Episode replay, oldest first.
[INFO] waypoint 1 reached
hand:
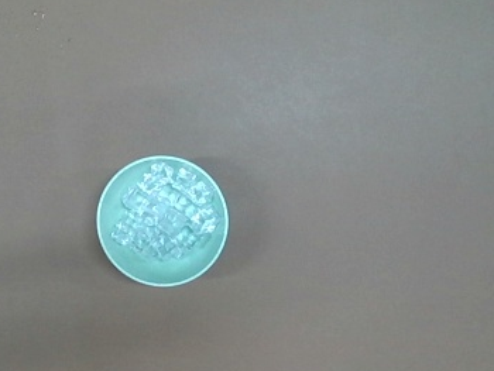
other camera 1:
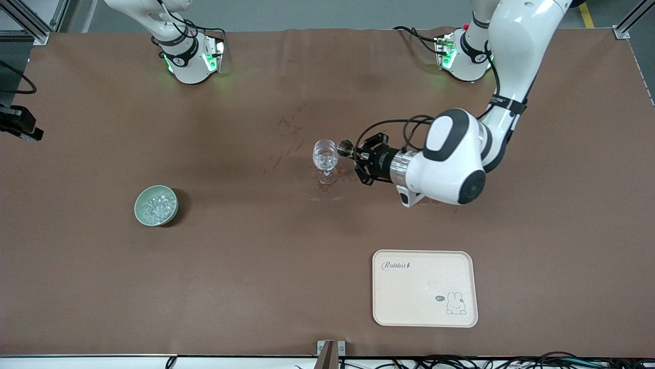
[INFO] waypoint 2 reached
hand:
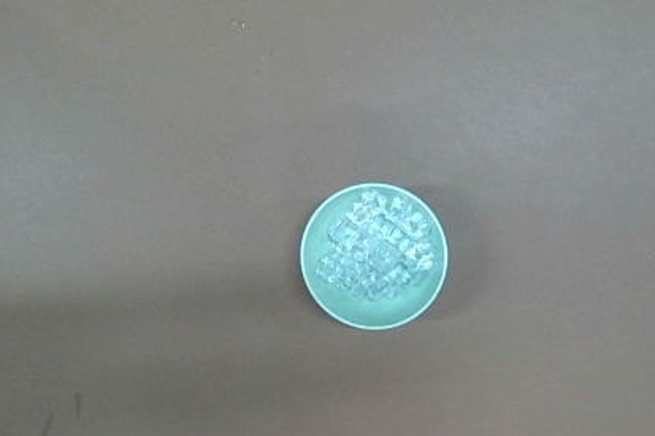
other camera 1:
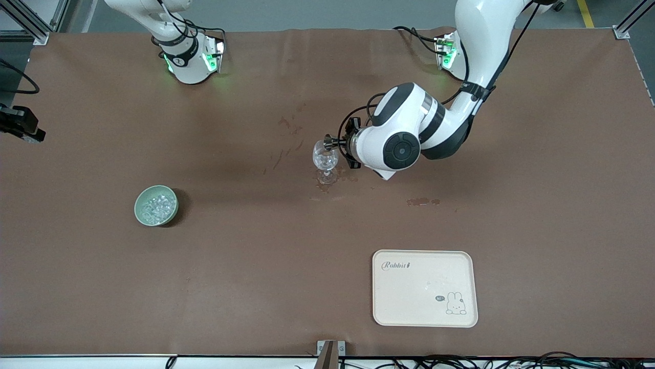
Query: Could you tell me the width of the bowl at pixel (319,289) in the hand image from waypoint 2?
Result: about 13.7 centimeters
